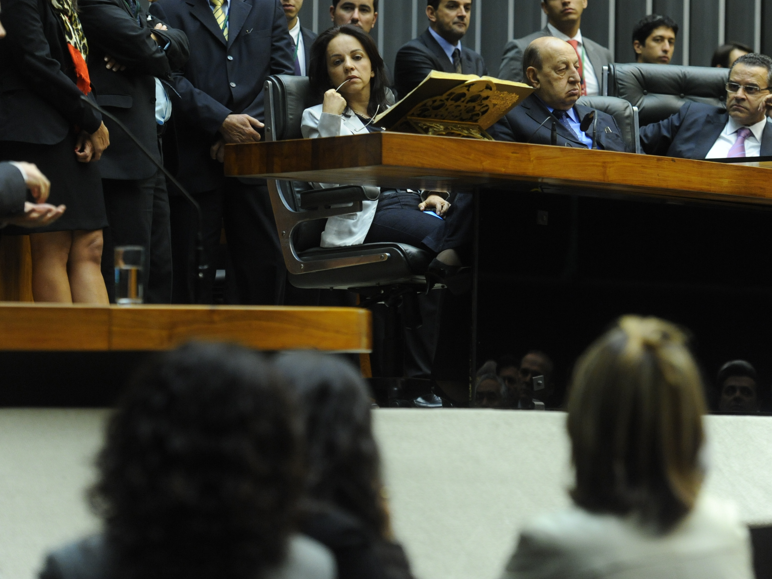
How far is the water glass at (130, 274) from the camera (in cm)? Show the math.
Edges: (128, 245), (128, 304)
Actual size ~ 13.9 cm
Size in pixels = 304 - 245 = 59 px
Focal length ~ 3710 px
Distance = focal length * actual size / size in pixels = 3710 * 13.9 / 59 = 874.1 cm
